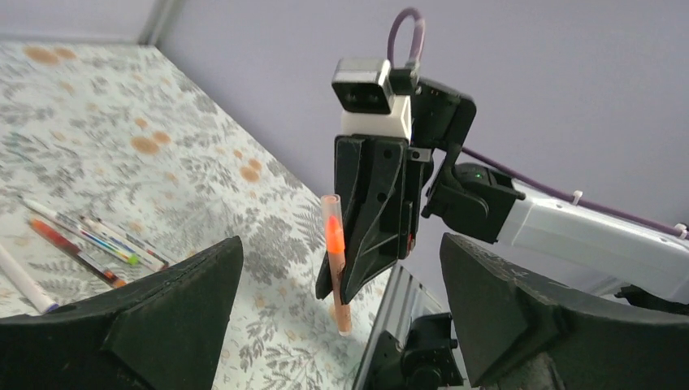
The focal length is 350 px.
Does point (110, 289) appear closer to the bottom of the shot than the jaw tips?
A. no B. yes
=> B
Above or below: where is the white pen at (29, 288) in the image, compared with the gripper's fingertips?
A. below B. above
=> A
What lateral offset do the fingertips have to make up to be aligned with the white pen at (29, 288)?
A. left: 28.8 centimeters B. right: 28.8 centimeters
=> A
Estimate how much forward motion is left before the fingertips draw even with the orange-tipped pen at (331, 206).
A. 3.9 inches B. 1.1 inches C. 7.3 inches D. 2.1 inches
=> D
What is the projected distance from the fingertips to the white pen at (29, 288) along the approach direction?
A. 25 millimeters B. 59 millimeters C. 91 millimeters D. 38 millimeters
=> B
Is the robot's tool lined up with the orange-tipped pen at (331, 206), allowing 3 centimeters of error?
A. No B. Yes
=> A
